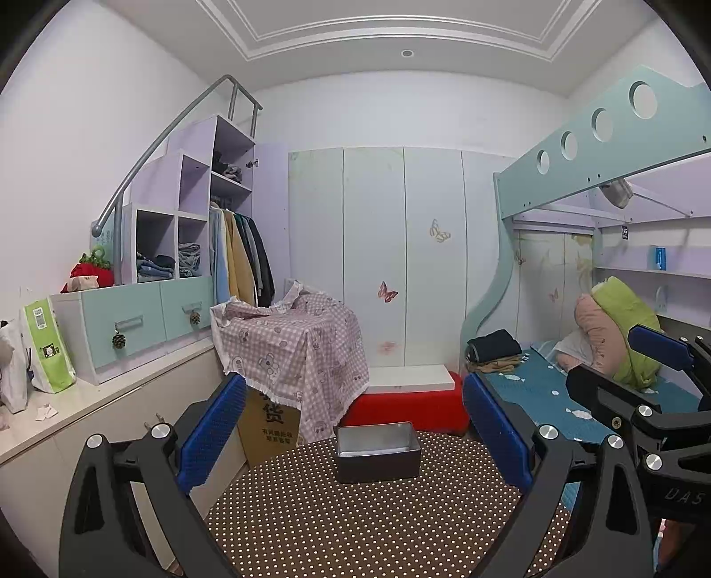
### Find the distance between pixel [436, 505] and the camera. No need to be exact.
Somewhere near 0.3 metres.

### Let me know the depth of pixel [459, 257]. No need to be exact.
About 1.7 metres.

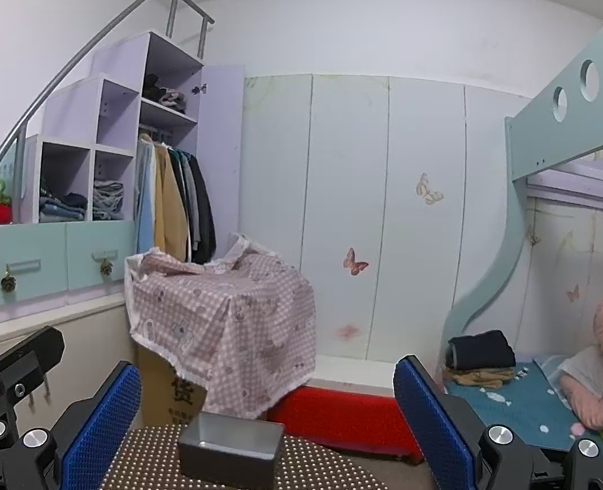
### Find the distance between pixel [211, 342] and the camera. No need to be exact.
Somewhere near 1.1 metres.

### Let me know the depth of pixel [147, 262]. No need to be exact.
About 1.2 metres.

